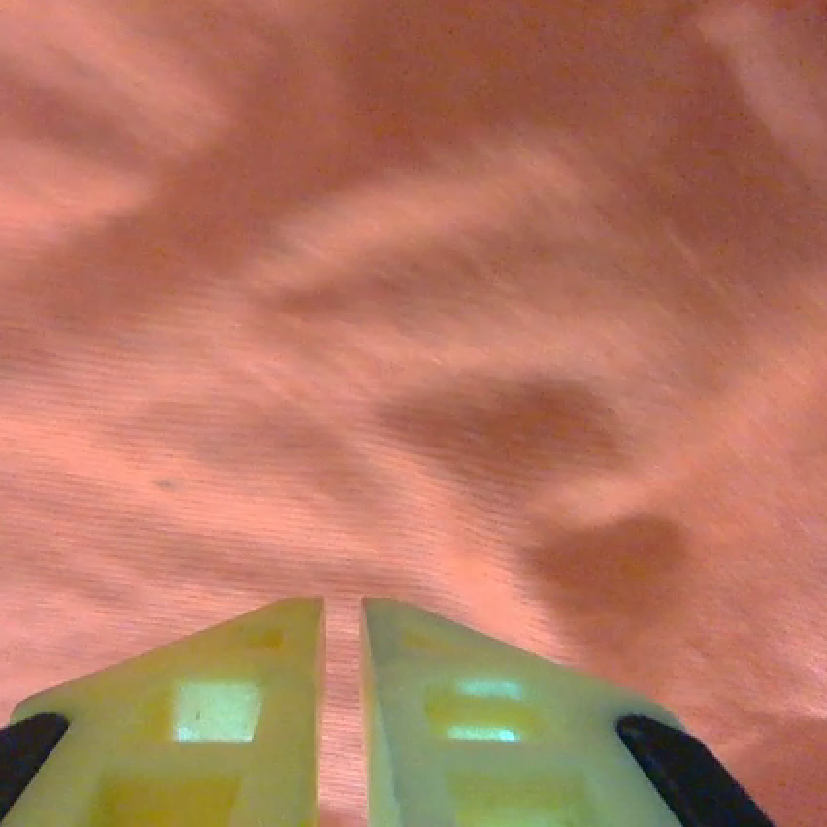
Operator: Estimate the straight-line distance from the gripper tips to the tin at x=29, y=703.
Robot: I don't see any tin in this image.
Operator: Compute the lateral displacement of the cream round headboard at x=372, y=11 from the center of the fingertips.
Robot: I don't see the cream round headboard anywhere in the frame.
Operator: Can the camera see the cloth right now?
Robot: yes
